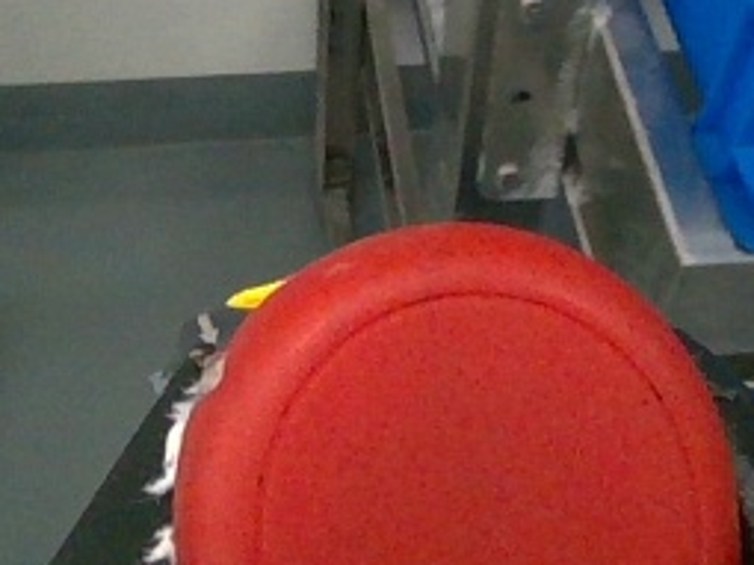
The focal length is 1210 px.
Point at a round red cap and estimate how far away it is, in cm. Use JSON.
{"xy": [462, 530], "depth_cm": 6.9}
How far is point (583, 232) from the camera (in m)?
0.558
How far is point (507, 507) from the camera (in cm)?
7.0
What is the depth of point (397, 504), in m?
0.069
